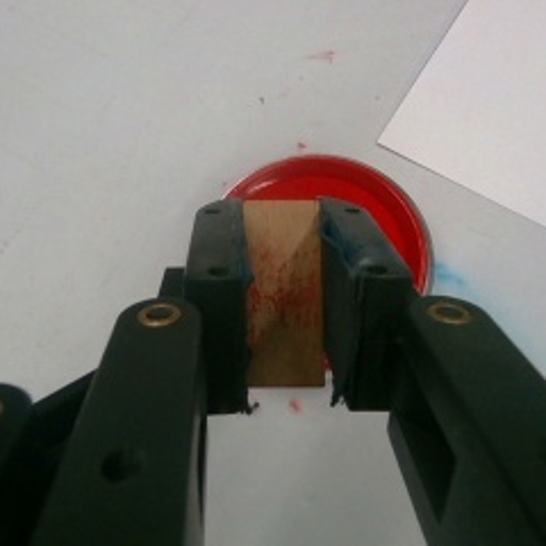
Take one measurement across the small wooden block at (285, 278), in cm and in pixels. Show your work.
Actual span ≈ 4.1 cm
Opposite edges: (283, 200), (288, 386)
Span in pixels = √((288 − 283)² + (386 − 200)²) = 186 px
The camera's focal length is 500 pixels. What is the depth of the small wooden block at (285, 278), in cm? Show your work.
Distance from the camera = focal length × actual span ÷ span in pixels = 500 × 4.1 ÷ 186 = 11.0 cm
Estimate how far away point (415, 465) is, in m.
0.077
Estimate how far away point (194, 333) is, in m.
0.075
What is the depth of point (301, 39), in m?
0.209
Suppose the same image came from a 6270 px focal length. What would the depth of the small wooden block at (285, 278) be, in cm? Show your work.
Distance from the camera = focal length × actual span ÷ span in pixels = 6270 × 4.1 ÷ 186 = 138.2 cm
